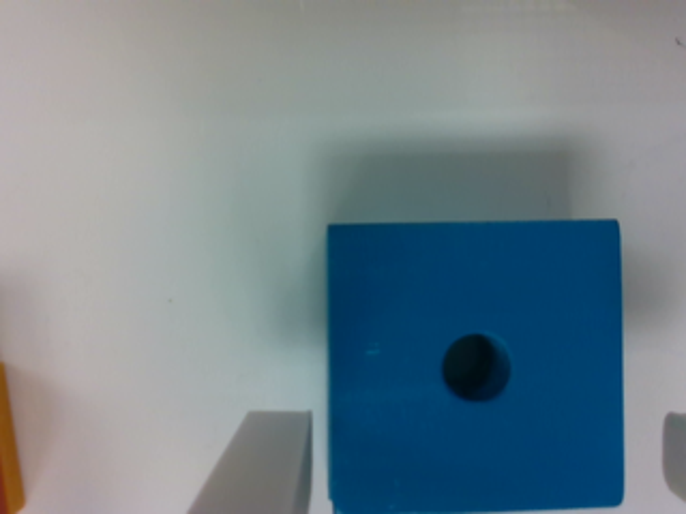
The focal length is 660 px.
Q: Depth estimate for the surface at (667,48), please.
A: 0.189m
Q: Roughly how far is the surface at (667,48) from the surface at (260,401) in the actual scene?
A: 0.152m
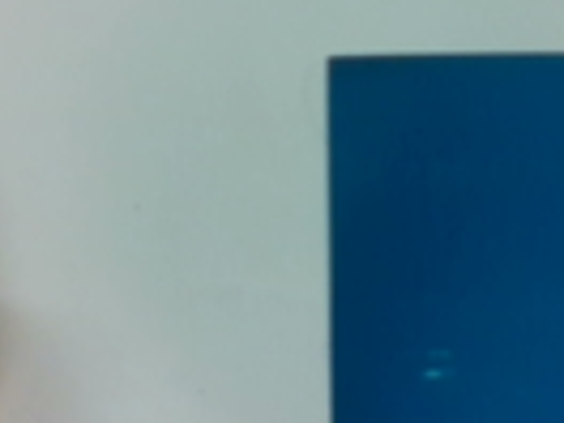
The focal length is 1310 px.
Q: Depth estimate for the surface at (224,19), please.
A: 0.304m
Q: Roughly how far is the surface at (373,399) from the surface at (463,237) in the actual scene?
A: 0.015m
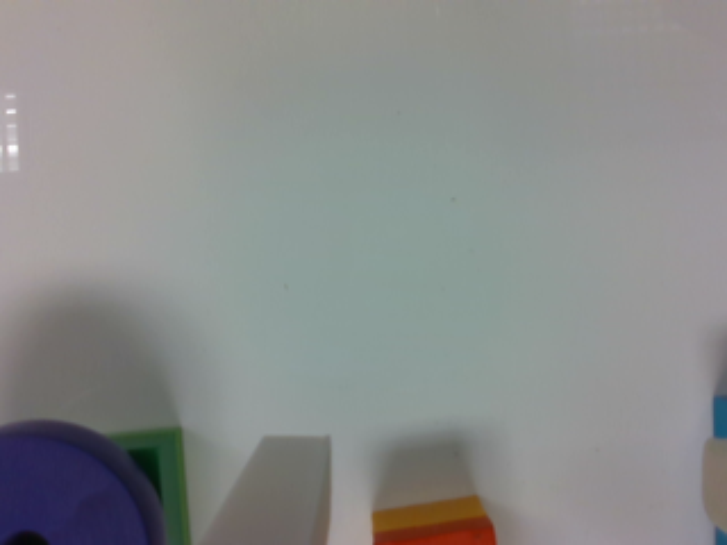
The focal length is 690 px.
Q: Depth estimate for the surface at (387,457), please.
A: 0.257m
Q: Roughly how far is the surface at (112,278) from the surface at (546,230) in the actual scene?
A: 0.160m
